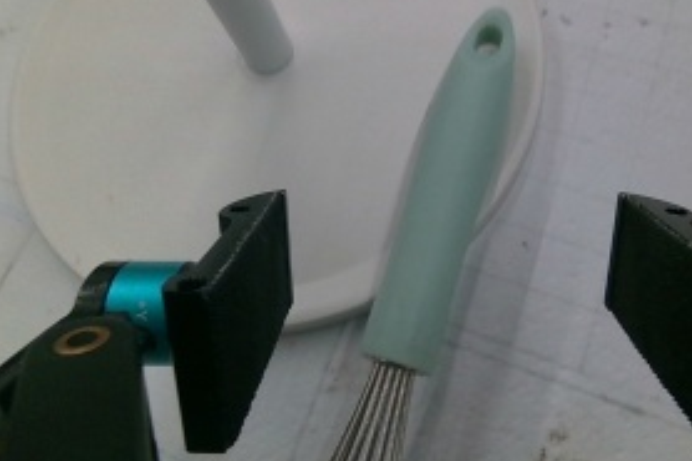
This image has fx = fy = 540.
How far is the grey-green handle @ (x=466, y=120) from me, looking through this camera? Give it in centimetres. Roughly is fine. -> 17 centimetres.
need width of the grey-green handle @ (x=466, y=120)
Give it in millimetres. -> 23 millimetres.
